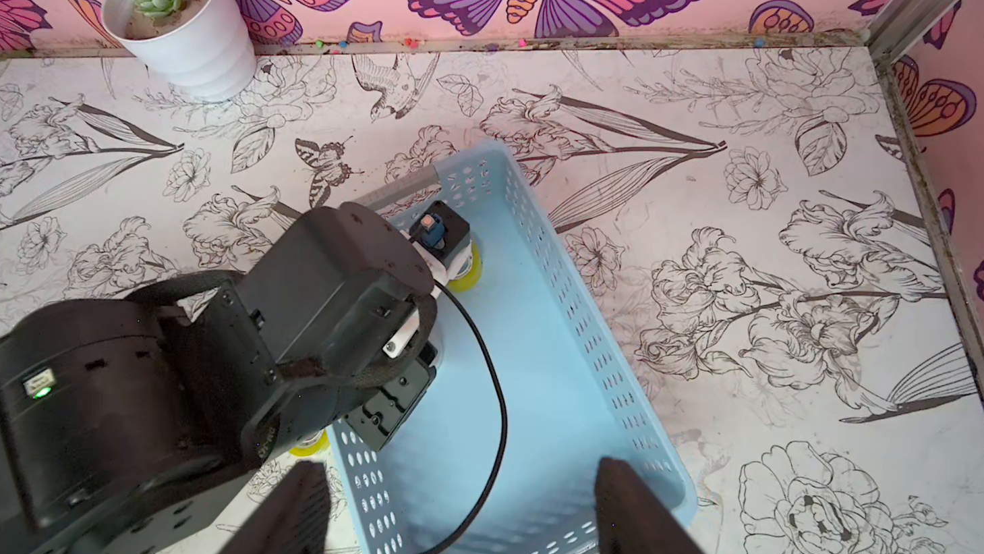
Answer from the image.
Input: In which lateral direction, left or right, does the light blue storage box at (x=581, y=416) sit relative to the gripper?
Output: Right.
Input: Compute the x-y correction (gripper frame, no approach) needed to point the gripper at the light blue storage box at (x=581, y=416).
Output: 101 millimeters to the right, then 215 millimeters down.
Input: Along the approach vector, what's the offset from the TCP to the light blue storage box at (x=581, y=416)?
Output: ~217 millimeters.
